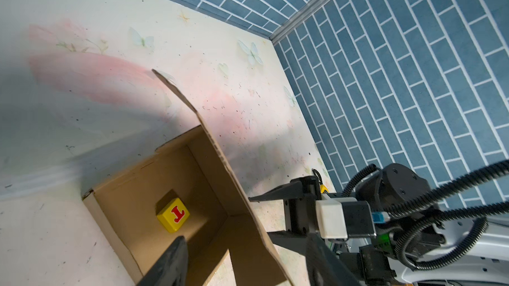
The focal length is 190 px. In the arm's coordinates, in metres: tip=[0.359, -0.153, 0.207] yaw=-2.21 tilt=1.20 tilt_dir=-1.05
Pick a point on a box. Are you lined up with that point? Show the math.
Box: at (188, 172)
Going straight down, the gripper lands at: (123, 253)
Offset right in the image ≈ 0.070 m
Offset up in the image ≈ 0.107 m
Image right, in the arm's axes = (cos(yaw), sin(yaw)) = (cos(-2.21), sin(-2.21)) = (-0.597, -0.803)
Image up, in the arm's axes = (-sin(yaw), cos(yaw)) = (0.803, -0.597)
Move = offset right × image right + offset up × image up = 0.070 × (-0.597, -0.803) + 0.107 × (0.803, -0.597) = (0.044, -0.120) m
Target = tip + move = (0.359, -0.153) + (0.044, -0.120) = (0.403, -0.273) m
Distance to move = √(0.044² + (-0.120)²) = 0.128 m
Lined up (within 0.02 m)? 0.128 ≥ 0.02, so no
